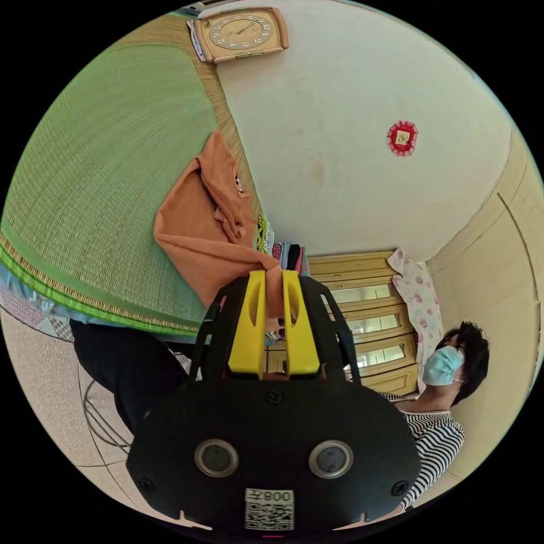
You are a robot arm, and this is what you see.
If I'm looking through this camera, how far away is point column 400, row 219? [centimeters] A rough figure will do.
144 centimeters
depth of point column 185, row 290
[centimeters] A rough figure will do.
34 centimeters
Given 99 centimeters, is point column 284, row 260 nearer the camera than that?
No
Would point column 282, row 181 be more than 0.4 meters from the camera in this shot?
Yes
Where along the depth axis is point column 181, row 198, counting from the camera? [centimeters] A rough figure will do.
34 centimeters
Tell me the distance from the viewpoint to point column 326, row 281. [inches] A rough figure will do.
76 inches
